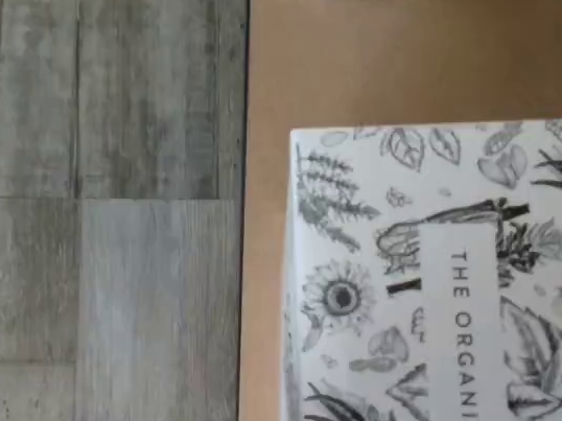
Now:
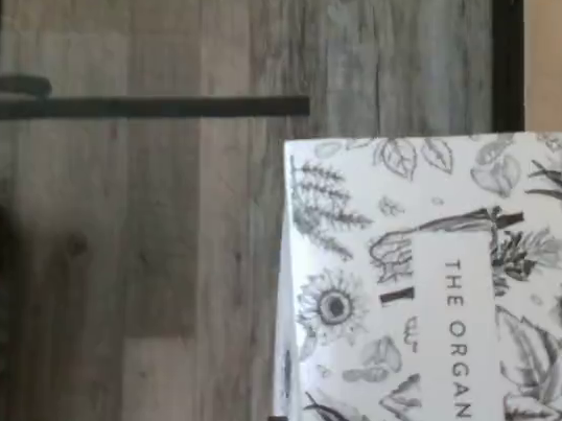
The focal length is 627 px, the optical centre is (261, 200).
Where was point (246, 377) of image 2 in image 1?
out of view
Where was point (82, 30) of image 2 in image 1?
out of view
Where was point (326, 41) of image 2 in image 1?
out of view
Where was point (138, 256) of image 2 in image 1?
out of view
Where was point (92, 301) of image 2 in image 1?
out of view
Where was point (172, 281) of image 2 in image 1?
out of view
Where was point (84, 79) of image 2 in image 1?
out of view
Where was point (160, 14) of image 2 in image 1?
out of view
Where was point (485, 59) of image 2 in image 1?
[240, 14]
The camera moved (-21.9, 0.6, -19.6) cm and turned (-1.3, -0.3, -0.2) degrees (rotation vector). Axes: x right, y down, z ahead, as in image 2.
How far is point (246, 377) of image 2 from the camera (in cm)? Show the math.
Same point in image 1: out of view, so can't triangulate
Estimated depth ≈ 56.2 cm
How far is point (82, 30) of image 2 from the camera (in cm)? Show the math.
Same point in image 1: out of view, so can't triangulate
Estimated depth ≈ 58.7 cm
